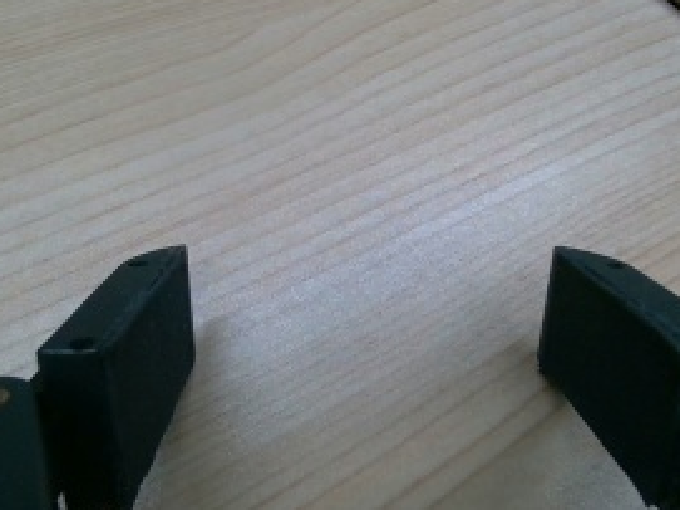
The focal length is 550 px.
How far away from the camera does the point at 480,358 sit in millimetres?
107

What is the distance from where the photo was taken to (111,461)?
67mm

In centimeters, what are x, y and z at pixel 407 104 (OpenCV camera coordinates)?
(1.7, -3.8, 14.0)

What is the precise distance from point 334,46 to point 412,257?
6.8 cm

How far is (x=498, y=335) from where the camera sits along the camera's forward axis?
0.360 feet

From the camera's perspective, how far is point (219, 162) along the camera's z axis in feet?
0.42

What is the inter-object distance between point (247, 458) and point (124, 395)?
35 millimetres

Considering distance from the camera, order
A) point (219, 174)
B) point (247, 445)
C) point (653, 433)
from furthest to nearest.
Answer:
point (219, 174) > point (247, 445) > point (653, 433)

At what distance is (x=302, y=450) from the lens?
97 mm

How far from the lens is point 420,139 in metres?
0.13

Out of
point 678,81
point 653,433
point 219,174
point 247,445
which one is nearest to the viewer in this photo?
point 653,433

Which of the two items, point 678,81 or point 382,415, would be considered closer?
point 382,415

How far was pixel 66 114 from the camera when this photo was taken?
0.438ft

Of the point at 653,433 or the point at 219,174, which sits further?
the point at 219,174

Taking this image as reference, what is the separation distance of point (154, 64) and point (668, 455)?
0.458ft

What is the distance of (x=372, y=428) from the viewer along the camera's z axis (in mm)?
100

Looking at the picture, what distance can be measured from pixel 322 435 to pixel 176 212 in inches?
2.30

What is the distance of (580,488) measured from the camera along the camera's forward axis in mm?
96

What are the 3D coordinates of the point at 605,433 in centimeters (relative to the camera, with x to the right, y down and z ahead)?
(3.6, 2.4, 7.6)

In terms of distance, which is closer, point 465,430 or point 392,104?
point 465,430

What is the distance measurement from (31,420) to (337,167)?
0.09m

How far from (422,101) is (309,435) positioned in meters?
0.09

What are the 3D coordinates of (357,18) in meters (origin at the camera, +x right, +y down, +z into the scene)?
(0.005, -0.067, 0.155)
